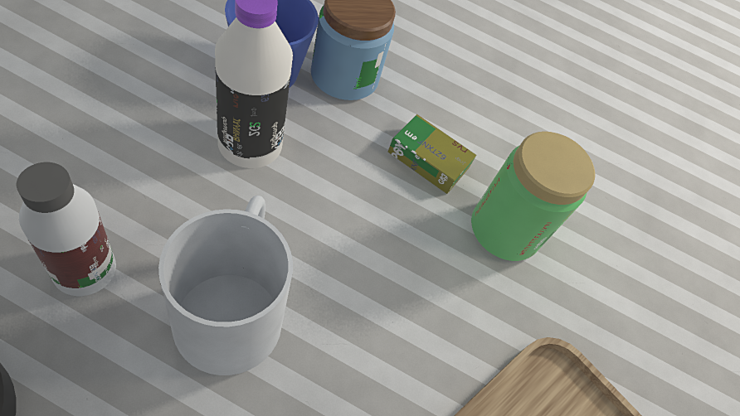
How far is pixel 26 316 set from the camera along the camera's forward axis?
1.455ft

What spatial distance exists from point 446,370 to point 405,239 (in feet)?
0.406

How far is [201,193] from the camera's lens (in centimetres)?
52.8

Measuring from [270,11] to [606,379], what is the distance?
0.397m

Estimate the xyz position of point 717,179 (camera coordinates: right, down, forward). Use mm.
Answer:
(391, -32, 667)

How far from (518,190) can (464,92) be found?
21.6 centimetres

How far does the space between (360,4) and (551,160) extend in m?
0.231

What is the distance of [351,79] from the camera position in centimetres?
58.9

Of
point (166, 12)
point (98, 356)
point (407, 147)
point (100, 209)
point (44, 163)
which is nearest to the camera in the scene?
point (44, 163)

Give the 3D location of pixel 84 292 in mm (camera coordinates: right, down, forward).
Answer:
(-220, 65, 456)

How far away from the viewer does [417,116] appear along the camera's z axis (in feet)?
1.955

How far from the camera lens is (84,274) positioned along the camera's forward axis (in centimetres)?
43.4

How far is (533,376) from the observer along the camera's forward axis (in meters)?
0.495

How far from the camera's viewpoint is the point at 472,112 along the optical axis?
0.648 metres

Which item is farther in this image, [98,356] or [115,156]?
[115,156]

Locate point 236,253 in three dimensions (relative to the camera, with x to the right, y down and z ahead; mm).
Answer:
(-103, 36, 457)

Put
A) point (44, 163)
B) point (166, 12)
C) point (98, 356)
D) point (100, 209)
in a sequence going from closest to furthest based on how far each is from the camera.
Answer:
point (44, 163) < point (98, 356) < point (100, 209) < point (166, 12)

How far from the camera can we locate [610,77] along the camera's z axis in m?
0.725

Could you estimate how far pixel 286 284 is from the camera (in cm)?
38.7

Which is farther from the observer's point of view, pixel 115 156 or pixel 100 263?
pixel 115 156

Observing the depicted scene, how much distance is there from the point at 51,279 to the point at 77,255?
0.073 m

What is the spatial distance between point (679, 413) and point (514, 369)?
15.0cm

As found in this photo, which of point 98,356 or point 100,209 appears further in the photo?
point 100,209
